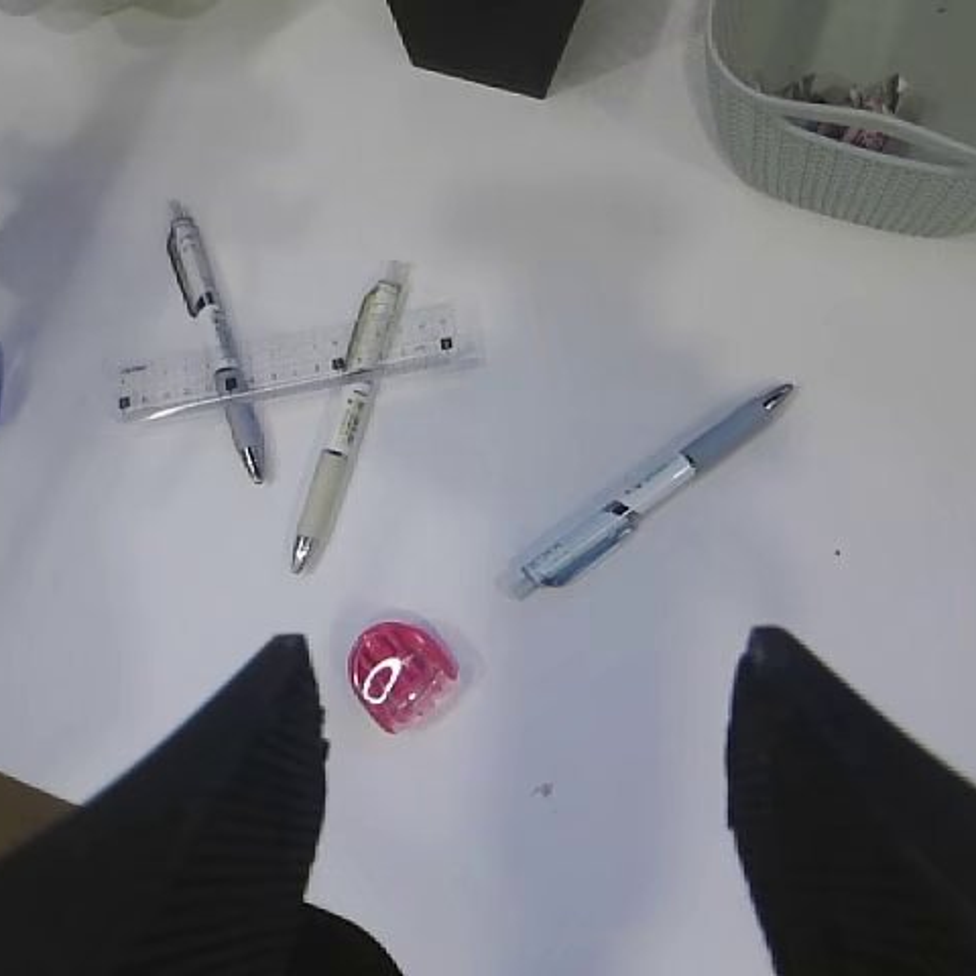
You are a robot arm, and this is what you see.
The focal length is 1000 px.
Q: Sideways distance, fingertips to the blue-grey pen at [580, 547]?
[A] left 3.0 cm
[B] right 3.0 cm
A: B
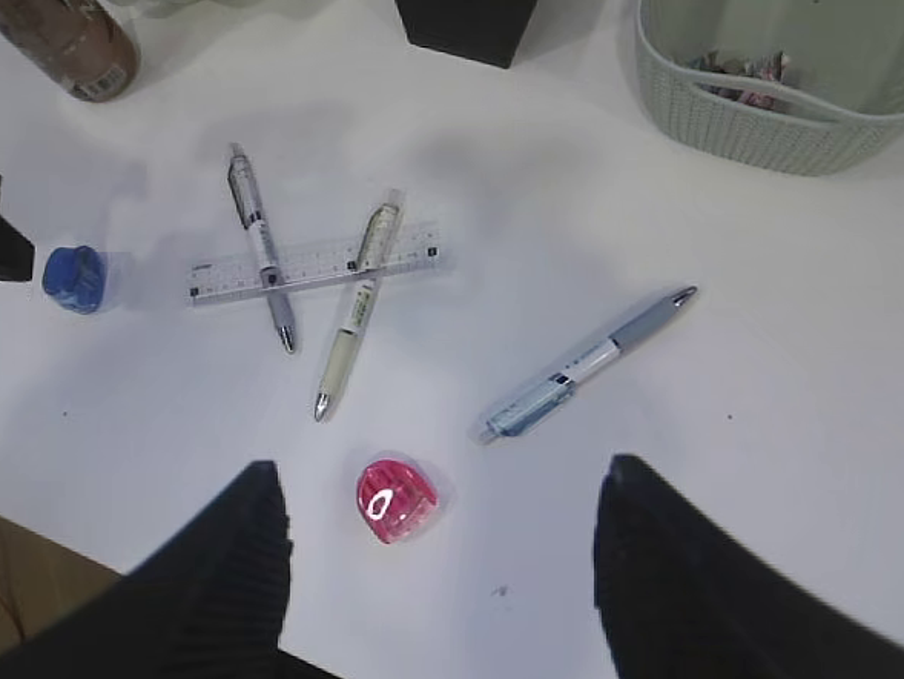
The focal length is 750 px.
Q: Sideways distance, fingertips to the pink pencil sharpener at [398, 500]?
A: left 1.6 cm
